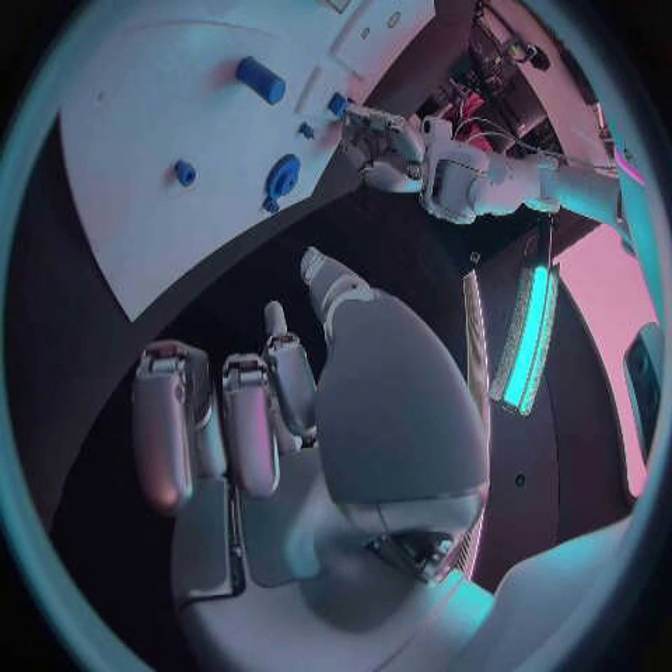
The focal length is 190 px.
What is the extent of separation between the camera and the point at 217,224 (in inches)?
7.82

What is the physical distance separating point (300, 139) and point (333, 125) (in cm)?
7.6

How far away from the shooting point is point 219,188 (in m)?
0.158

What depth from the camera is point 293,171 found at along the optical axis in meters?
0.234

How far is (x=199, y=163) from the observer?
113mm

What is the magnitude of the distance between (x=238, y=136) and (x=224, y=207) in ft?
0.260

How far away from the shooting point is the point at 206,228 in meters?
0.184

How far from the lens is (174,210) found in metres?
0.123

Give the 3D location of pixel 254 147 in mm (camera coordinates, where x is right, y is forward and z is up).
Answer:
(-83, 155, 163)

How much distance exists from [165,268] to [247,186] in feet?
0.415

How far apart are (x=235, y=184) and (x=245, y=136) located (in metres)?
0.052

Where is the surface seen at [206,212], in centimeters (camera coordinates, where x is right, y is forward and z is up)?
(-13.9, 16.6, 11.0)

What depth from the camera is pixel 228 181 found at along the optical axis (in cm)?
16.3

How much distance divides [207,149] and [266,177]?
113mm

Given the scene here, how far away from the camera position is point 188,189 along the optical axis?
0.402 ft

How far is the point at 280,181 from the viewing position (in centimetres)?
23.2

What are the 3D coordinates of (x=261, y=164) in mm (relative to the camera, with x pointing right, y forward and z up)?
(-86, 186, 168)
